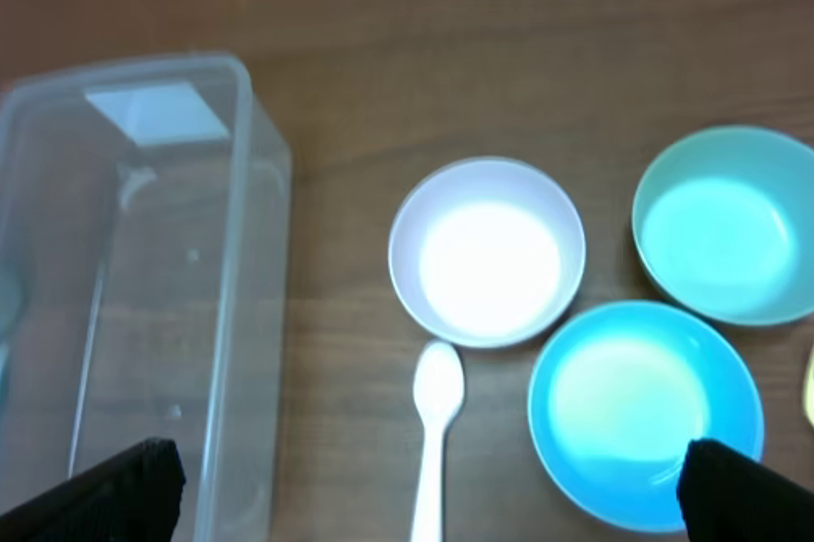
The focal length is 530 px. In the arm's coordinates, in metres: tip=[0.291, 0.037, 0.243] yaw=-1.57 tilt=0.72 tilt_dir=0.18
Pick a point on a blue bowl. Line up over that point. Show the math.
Blue bowl: at (641, 387)
Spot straight below the gripper: (488, 440)
Offset right in the image ≈ 0.095 m
Offset up in the image ≈ 0.032 m
Image right, in the arm's axes = (cos(yaw), sin(yaw)) = (cos(-1.57), sin(-1.57)) = (0.001, -1.000)
Image up, in the arm's axes = (-sin(yaw), cos(yaw)) = (1.000, 0.001)
Move = offset right × image right + offset up × image up = 0.095 × (0.001, -1.000) + 0.032 × (1.000, 0.001) = (0.032, -0.095) m
New position = tip + move = (0.291, 0.037) + (0.032, -0.095) = (0.323, -0.058) m
Length of the move = √(0.032² + (-0.095)²) = 0.100 m
Lined up before the move (within 0.02 m)? 0.100 ≥ 0.02, so no
